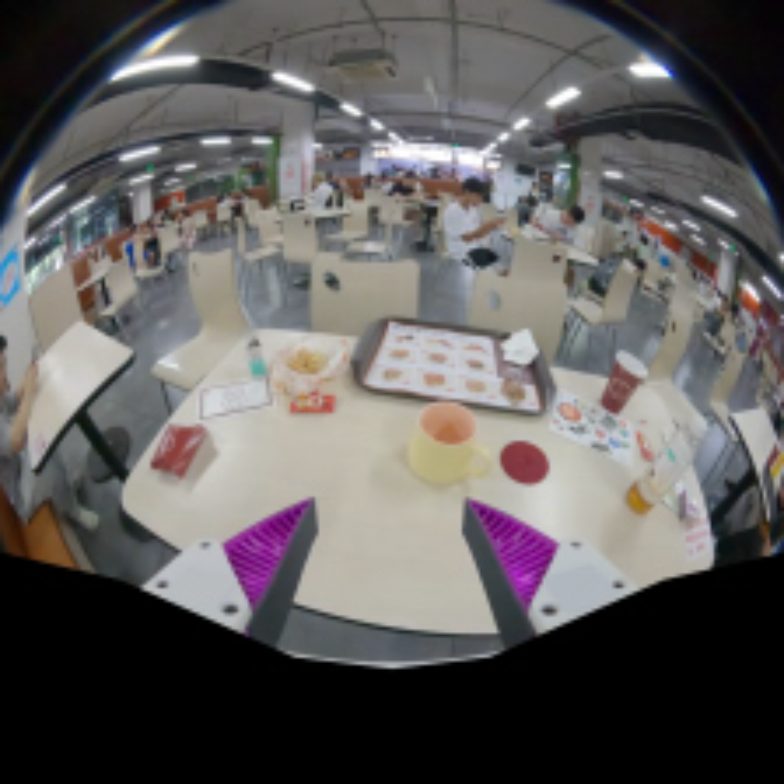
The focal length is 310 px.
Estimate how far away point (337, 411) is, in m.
0.55
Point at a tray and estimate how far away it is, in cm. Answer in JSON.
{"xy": [365, 348], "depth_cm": 66.4}
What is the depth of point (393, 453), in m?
0.48
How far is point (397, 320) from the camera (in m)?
0.80
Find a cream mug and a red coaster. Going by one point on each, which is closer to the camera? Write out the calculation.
Cream mug: at (442, 449), depth ~ 38.5 cm
Red coaster: at (519, 460), depth ~ 47.3 cm
Depths: 38.5 < 47.3
Closer to the camera: cream mug
